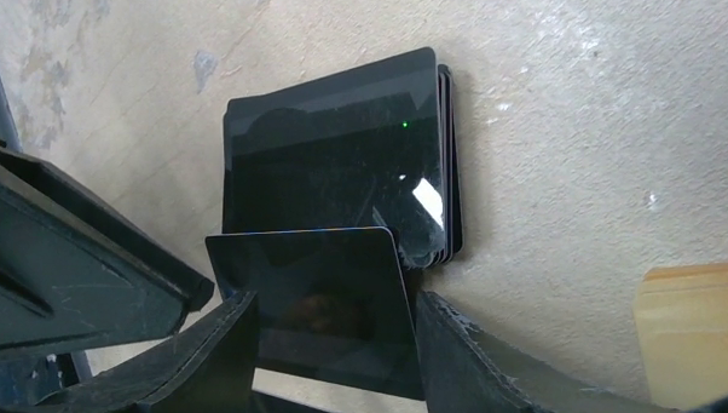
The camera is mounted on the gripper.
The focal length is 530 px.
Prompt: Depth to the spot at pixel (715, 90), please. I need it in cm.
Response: 11.2 cm

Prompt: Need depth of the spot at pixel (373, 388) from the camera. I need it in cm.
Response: 15.7 cm

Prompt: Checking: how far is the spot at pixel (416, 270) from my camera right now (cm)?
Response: 15.5 cm

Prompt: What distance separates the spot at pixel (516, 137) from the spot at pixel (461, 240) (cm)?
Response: 3.1 cm

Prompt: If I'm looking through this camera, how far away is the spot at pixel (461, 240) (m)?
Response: 0.147 m

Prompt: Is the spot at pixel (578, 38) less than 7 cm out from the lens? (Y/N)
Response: N

